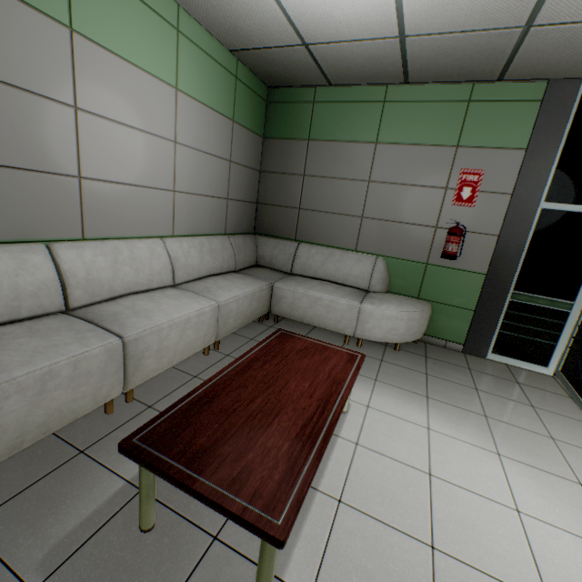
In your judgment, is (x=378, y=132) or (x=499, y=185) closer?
(x=499, y=185)

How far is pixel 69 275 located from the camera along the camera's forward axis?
221 cm

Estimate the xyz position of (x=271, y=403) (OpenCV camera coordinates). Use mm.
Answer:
(-110, 631, 1635)

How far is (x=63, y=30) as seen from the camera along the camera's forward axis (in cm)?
203

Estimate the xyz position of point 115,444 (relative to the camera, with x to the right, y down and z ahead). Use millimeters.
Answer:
(-1127, 981, 1863)

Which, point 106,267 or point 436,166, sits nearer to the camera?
point 106,267

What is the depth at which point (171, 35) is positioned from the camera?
278 cm

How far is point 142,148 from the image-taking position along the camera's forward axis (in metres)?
2.77

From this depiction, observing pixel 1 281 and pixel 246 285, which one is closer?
pixel 1 281

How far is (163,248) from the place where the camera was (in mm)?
3055

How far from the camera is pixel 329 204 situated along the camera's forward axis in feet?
14.5

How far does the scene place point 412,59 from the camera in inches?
123

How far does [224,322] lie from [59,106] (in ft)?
7.12

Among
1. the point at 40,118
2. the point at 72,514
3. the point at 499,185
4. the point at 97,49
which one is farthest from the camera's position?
the point at 499,185

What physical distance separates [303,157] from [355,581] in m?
4.57

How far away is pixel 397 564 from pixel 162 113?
386cm

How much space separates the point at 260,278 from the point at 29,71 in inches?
112

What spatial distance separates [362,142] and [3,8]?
3589mm

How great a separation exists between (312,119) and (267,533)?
4.69m

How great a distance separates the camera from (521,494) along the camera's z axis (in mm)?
1908

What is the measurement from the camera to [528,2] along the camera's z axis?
2.17 metres

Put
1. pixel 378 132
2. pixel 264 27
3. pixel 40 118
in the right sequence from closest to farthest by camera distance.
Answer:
pixel 40 118, pixel 264 27, pixel 378 132

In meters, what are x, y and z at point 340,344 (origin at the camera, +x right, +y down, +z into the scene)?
(0.64, 0.69, 3.77)
